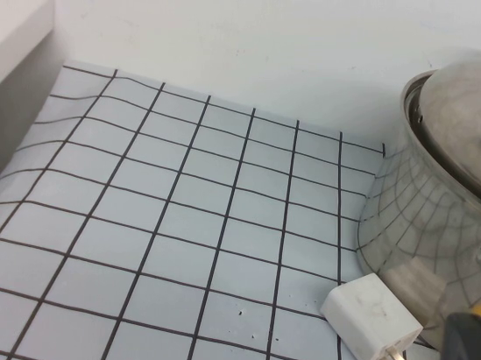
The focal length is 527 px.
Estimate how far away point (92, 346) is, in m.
0.328
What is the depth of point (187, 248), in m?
0.408
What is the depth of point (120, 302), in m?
0.357
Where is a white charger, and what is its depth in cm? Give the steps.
Location: (372, 320)
Edge pixels: (348, 348), (399, 302)
Size in the image = sqrt((399 - 348)^2 + (348 - 302)^2) = 69 px
Actual size: about 5.0 cm
Depth = focal length * actual size / size in the image = 527 * 5.0 / 69 = 38.2 cm
